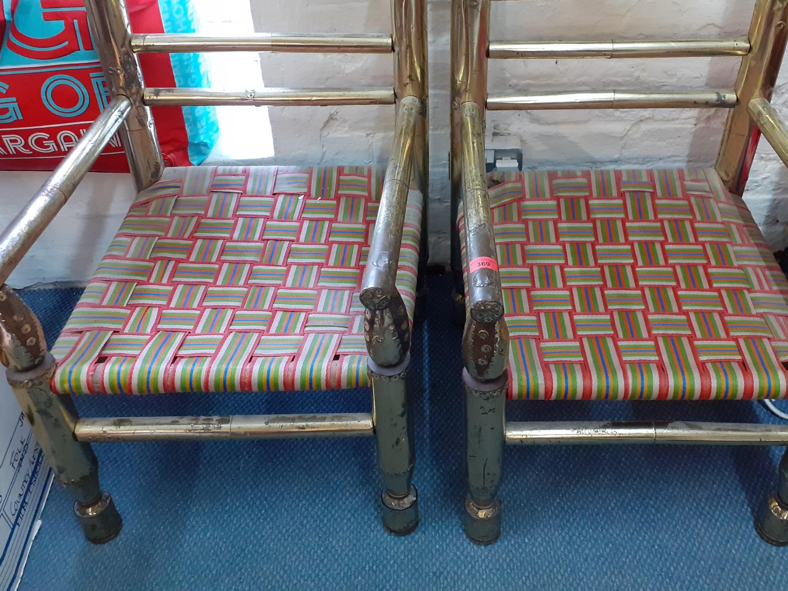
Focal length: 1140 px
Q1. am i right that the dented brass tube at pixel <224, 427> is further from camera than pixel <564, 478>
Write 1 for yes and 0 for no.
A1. 0

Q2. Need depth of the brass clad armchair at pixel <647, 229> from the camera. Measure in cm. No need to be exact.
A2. about 172 centimetres

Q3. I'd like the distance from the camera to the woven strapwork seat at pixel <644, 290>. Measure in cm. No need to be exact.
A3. about 163 centimetres

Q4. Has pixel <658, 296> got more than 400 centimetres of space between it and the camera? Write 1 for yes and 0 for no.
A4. 0

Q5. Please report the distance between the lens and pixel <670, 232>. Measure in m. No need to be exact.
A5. about 1.72 metres

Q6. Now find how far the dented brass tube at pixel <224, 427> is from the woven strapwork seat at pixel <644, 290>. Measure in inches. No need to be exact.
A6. about 25 inches

